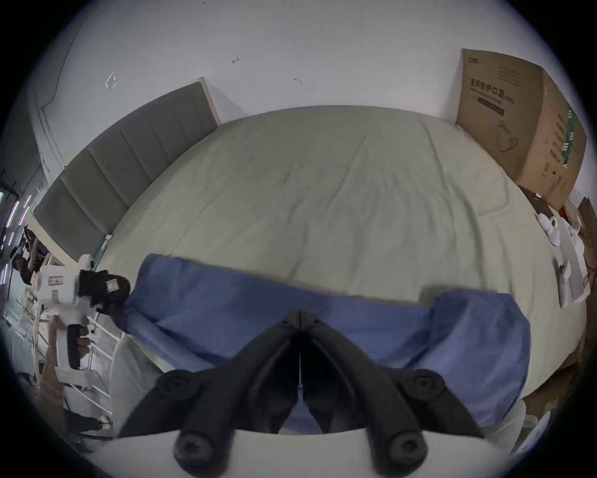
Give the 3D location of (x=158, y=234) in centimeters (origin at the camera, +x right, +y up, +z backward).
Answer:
(-33.8, 1.3, -34.1)

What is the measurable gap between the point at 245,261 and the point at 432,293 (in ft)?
0.862

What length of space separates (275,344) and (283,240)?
20.4 centimetres

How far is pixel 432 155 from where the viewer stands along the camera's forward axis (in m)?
0.358

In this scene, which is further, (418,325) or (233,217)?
(233,217)

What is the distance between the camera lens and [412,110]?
0.666 m

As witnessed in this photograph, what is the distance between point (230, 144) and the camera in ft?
1.941

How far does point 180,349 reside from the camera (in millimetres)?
170

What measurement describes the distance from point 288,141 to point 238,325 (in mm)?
511

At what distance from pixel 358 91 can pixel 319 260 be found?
38.27 inches

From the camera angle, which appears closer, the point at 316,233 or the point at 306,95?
the point at 316,233

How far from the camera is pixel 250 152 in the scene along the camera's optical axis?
493 mm

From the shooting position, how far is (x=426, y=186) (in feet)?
0.945

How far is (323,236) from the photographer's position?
258 mm

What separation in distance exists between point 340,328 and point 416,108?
3.661 feet

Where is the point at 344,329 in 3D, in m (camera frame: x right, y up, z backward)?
(0.049, -0.095, -0.169)

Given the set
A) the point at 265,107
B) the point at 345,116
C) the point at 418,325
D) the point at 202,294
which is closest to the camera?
the point at 418,325

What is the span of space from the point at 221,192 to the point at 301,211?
0.215m

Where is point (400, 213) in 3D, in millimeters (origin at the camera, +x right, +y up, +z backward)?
(168, 44, -260)

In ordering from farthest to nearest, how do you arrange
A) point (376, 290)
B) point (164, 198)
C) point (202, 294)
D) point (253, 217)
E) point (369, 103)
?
point (369, 103) > point (164, 198) > point (253, 217) > point (202, 294) > point (376, 290)

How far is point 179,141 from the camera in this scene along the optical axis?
701 millimetres

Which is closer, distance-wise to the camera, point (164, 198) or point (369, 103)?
point (164, 198)

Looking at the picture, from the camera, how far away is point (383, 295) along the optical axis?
0.190 metres
